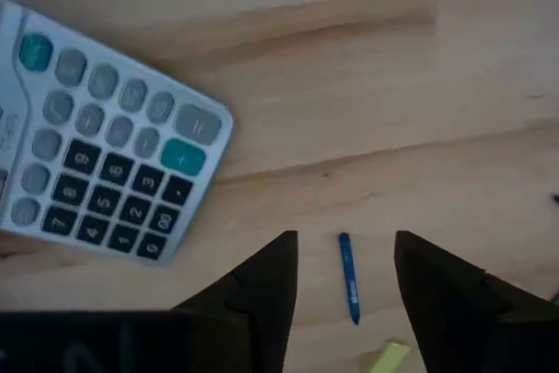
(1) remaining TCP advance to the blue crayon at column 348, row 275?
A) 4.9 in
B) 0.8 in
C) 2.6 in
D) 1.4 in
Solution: A
